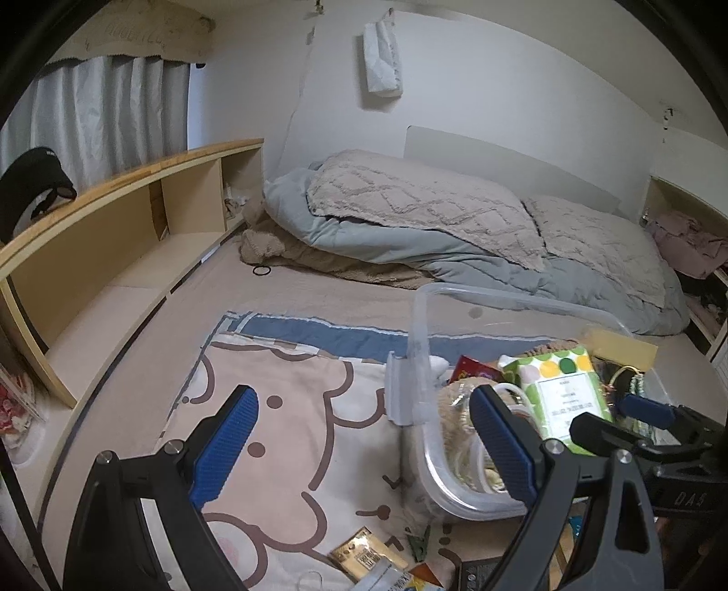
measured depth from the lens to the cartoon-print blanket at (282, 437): 352 millimeters.
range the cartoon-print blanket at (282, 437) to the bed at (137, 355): 335 millimeters.
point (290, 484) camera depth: 299 millimeters.
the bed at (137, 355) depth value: 403 millimeters.
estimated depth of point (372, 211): 666 millimeters.
